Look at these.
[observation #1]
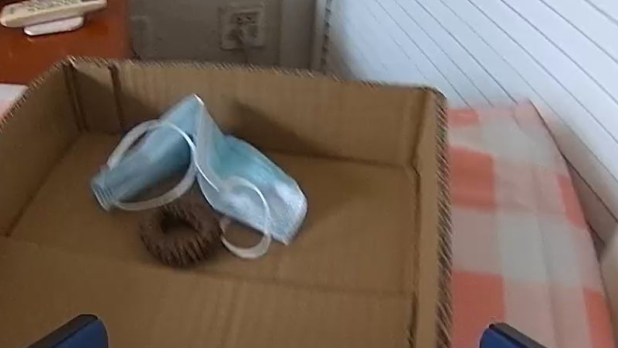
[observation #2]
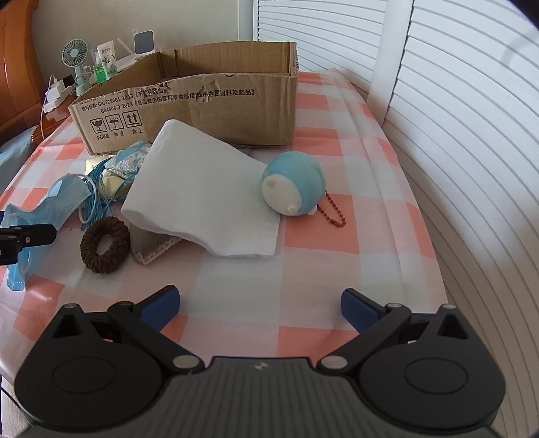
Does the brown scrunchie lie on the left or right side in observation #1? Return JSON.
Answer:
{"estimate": "left"}
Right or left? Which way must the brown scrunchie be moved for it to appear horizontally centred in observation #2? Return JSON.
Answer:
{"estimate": "right"}
